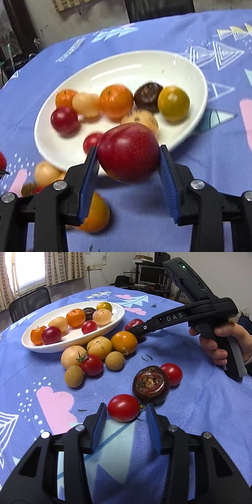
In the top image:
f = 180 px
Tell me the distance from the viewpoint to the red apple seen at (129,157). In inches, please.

~4.0 inches

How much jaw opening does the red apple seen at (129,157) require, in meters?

~0.038 meters

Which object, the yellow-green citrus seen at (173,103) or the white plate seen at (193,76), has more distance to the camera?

the white plate

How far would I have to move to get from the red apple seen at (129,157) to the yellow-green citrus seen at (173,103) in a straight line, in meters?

~0.115 meters

